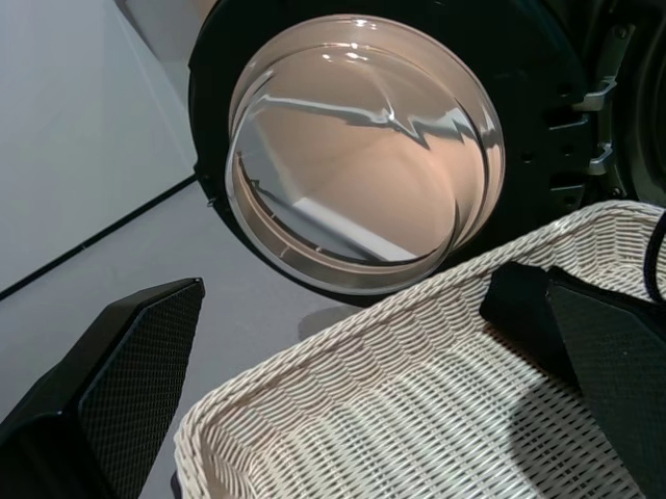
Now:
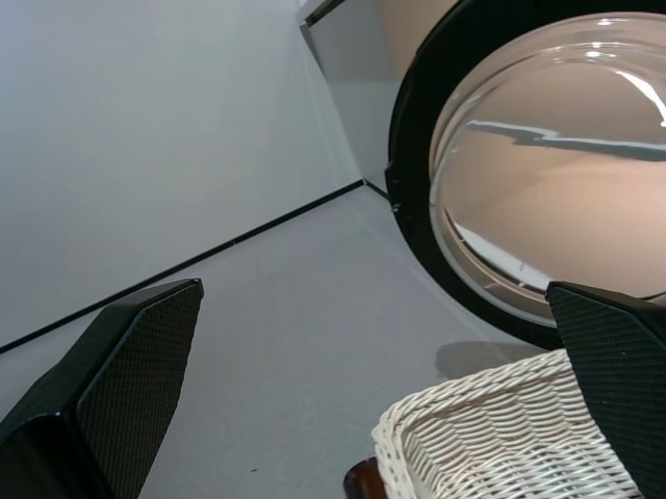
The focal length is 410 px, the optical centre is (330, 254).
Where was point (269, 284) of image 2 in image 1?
[127, 285]
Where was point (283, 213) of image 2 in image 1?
[136, 206]
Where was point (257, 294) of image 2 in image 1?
[116, 299]
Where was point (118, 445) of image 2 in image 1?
on the gripper
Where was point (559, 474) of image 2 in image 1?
[353, 425]
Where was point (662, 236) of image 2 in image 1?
[425, 203]
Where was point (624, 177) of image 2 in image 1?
[389, 156]
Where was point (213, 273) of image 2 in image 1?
[66, 283]
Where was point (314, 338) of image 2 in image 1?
hidden
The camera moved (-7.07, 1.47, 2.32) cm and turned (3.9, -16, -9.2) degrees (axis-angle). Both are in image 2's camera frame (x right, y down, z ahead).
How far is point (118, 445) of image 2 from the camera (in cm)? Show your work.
In image 1: it moves with the camera, so can't triangulate
Depth by eye ≈ 7.2 cm
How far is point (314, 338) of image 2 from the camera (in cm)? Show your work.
In image 1: hidden, so can't triangulate
Depth by eye ≈ 102.2 cm
